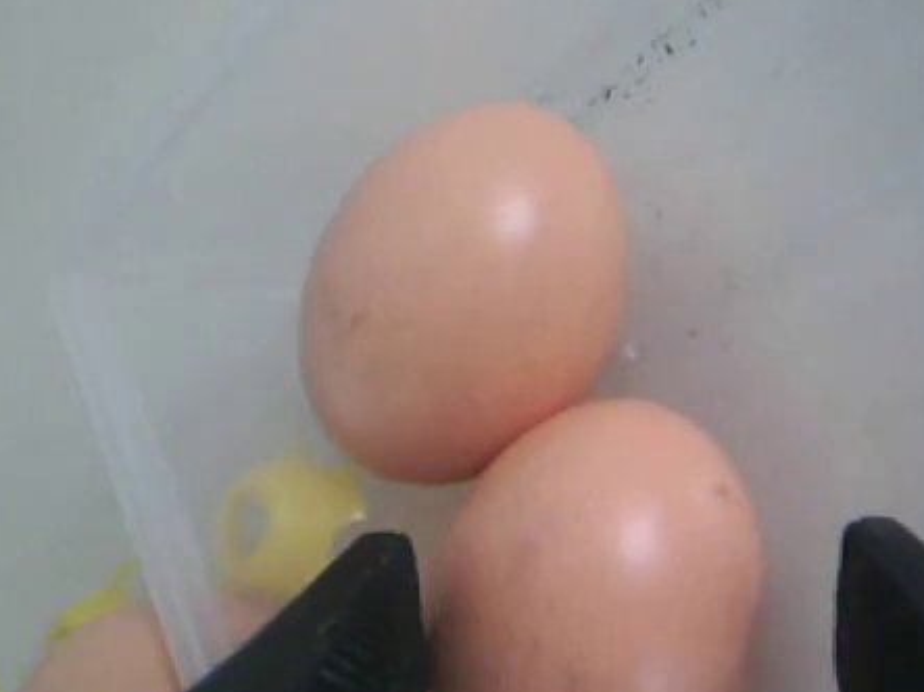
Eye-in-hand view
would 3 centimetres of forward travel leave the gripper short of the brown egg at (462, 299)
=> no
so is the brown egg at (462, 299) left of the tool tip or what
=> yes
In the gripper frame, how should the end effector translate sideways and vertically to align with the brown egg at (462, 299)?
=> 2.0 centimetres to the left, then 3.2 centimetres up
